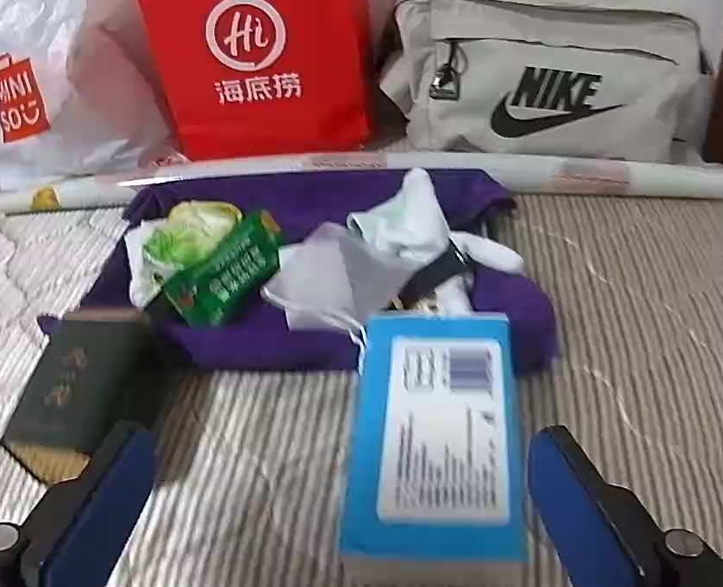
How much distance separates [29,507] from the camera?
305 millimetres

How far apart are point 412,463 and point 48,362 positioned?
252mm

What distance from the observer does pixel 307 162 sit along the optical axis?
0.520 m

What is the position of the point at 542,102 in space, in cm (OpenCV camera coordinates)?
(17.9, -18.7, 48.1)

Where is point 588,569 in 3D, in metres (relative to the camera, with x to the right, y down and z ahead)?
(0.040, 0.048, 0.079)

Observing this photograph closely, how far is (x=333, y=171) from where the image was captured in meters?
0.503

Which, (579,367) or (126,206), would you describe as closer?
(579,367)

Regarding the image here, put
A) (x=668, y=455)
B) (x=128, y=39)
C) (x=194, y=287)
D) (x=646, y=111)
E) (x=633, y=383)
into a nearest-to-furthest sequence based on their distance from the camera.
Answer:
(x=668, y=455) < (x=633, y=383) < (x=194, y=287) < (x=646, y=111) < (x=128, y=39)

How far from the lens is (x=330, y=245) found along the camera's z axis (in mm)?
422

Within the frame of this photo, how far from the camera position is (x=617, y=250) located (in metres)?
0.448

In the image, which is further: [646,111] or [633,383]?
[646,111]

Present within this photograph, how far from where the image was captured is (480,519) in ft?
0.768

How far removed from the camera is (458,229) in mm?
454

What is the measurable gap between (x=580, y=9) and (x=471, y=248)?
0.301 meters

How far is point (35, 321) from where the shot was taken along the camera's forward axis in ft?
1.463

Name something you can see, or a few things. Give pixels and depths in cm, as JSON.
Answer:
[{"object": "blue box", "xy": [437, 443], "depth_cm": 26.6}, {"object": "dark green box", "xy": [76, 386], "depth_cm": 30.3}, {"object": "green packet", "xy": [228, 277], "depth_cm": 41.0}, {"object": "purple towel", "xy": [237, 343], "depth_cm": 36.5}, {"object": "white mask", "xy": [332, 273], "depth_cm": 40.1}, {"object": "pale cloth", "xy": [411, 216], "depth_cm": 41.5}]

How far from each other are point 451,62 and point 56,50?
0.417m

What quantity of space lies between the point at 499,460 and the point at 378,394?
77mm
